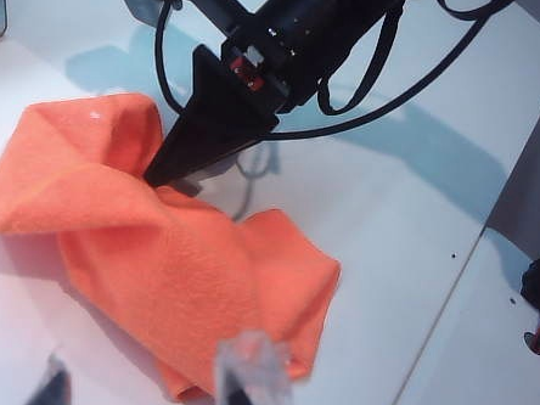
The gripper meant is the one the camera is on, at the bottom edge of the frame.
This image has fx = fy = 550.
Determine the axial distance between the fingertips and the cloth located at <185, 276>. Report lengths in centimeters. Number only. 13.7
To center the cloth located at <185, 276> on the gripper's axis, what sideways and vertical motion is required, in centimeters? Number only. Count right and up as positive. +0.2, -8.7
